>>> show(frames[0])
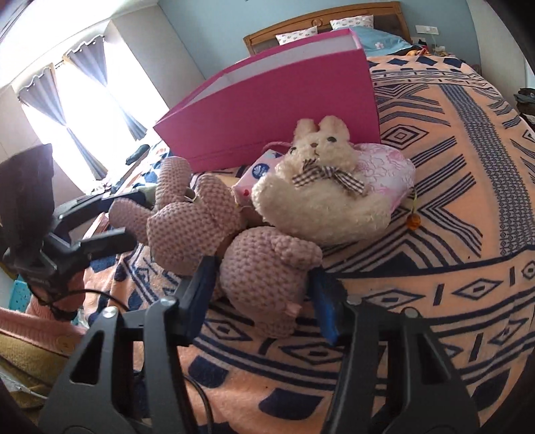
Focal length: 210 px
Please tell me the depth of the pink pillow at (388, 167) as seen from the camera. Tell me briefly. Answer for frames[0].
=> Close to 0.118 m.
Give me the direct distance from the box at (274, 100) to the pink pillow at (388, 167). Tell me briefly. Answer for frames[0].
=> Looks like 0.112 m.
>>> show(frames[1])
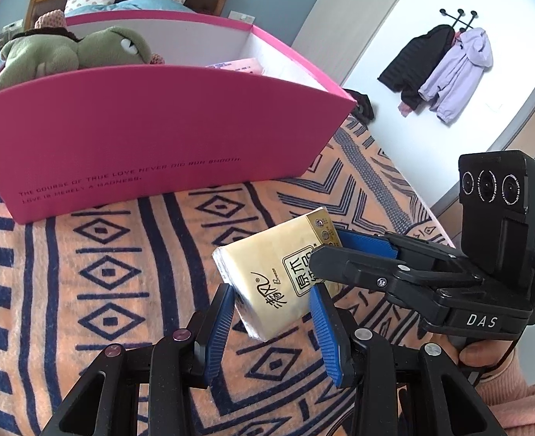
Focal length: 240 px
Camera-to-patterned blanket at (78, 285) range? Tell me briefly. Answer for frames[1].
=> About 0.111 m.
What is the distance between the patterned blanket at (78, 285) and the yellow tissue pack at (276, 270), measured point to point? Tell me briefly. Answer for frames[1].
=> Around 0.124 m.
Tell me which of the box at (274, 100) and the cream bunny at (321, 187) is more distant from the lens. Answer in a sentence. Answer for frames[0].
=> It would be the box.
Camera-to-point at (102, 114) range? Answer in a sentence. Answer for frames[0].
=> Its depth is about 1.698 m.
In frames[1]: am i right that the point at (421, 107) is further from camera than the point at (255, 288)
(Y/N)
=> Y
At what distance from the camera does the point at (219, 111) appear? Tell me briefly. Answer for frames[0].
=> Maybe 0.199 m.
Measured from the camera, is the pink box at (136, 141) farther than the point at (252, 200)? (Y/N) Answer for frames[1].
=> N
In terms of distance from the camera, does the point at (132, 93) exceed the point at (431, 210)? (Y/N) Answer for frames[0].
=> Y
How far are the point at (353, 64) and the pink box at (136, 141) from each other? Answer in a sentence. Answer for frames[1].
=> The distance is about 1.935 m.
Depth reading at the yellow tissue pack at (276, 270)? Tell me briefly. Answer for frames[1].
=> Around 0.119 m.
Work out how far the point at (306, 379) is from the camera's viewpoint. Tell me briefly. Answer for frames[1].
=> Depth: 0.130 m.
